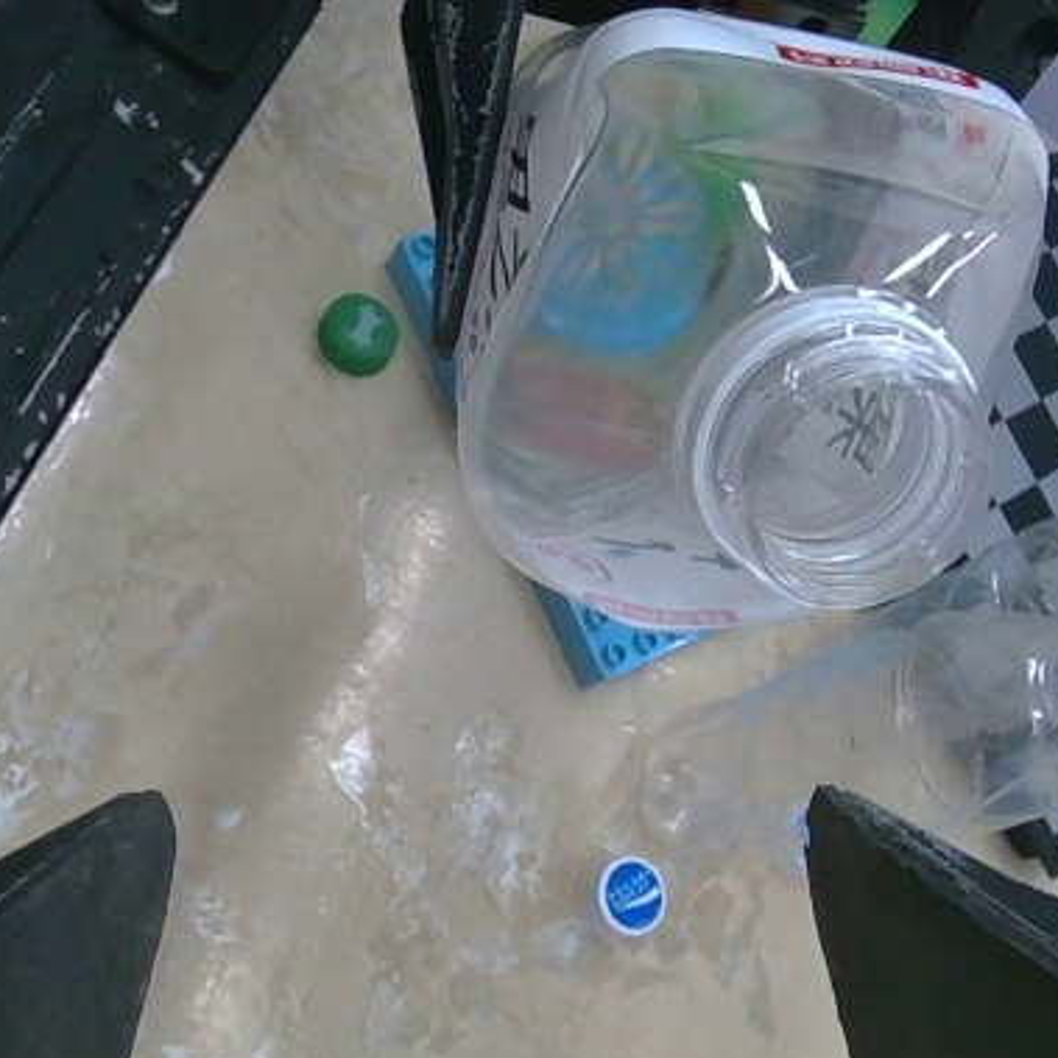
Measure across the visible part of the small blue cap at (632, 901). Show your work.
Real size ≈ 2.7 cm
Edge pixels: (632, 858), (632, 933)
Size in pixels = 933 - 858 = 75 px
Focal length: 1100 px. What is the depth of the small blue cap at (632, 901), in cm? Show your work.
Distance = focal length × real size / size in pixels = 1100 × 2.7 / 75 = 39.6 cm
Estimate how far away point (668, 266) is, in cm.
13.3
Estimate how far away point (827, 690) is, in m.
0.336
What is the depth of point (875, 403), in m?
0.113
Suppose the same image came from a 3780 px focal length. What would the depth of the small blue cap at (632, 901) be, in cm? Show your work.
Distance = focal length × real size / size in pixels = 3780 × 2.7 / 75 = 136.1 cm
